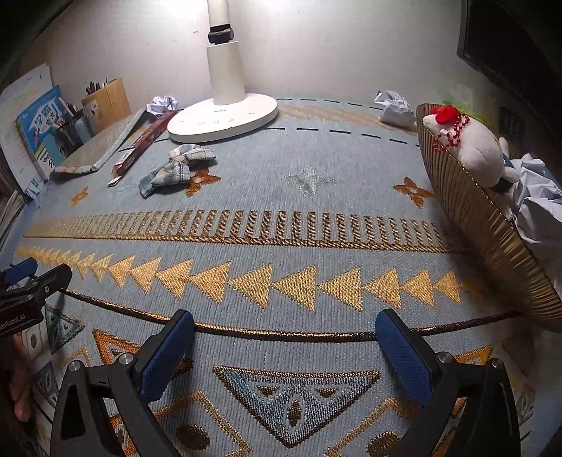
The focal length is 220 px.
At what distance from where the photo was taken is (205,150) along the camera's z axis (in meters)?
0.19

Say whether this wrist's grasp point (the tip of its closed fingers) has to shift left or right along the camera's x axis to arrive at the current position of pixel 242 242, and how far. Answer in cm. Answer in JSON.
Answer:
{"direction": "left", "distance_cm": 2.8}

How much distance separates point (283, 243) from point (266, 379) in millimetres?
83

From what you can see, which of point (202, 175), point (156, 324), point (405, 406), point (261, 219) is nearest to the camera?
point (405, 406)

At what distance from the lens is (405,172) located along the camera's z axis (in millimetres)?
187

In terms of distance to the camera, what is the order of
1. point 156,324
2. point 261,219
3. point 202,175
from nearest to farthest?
point 156,324 → point 261,219 → point 202,175

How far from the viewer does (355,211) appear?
156 mm

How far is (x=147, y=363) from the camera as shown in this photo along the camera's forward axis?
61 millimetres

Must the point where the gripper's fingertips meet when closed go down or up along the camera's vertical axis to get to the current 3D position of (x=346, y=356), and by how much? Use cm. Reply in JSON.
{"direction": "down", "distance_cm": 2.0}

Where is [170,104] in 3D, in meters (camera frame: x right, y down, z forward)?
(-0.200, -0.257, 0.282)

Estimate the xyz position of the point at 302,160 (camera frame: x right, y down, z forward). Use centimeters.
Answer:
(1.9, -8.4, 19.3)

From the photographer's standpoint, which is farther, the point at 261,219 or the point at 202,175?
the point at 202,175

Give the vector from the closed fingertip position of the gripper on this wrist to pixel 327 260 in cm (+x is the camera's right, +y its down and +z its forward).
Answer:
(2.6, -3.0, 0.4)

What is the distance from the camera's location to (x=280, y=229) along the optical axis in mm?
147

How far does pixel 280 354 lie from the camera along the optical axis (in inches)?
4.03

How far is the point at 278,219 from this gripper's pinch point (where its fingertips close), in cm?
6.2

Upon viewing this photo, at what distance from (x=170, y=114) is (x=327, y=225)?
308mm

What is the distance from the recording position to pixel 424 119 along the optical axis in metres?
0.10

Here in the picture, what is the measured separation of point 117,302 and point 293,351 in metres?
0.12

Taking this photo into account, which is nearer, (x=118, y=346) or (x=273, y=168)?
(x=118, y=346)

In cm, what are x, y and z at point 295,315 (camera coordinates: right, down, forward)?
(0.6, 3.6, 11.4)

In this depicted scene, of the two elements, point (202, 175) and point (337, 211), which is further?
point (202, 175)

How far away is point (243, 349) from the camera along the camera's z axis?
10.4 centimetres

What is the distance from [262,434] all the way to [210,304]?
78 mm

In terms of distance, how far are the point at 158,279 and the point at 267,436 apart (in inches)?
4.54

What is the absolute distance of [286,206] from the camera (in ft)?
0.52

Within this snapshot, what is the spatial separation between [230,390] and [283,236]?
100mm
